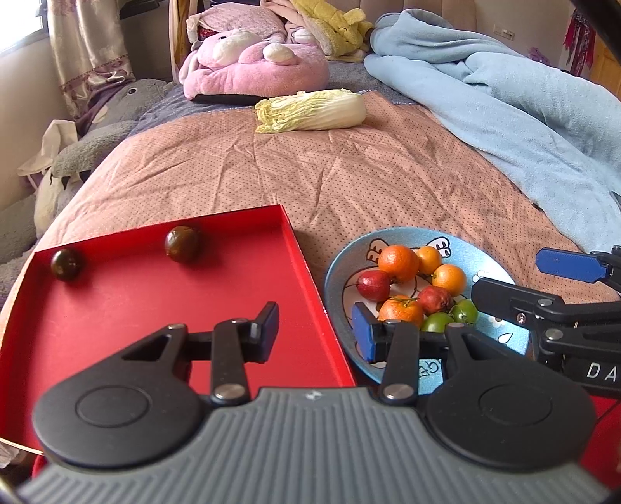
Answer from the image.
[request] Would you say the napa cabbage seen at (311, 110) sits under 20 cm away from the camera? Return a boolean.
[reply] false
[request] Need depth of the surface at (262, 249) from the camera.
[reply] Roughly 30.6 cm.
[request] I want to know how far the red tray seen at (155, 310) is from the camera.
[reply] Roughly 24.0 cm.
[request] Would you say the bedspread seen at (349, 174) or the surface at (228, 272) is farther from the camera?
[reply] That's the bedspread seen at (349, 174).
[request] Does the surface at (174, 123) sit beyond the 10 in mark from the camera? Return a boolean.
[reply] true
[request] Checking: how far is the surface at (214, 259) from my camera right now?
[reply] Around 29.1 cm.
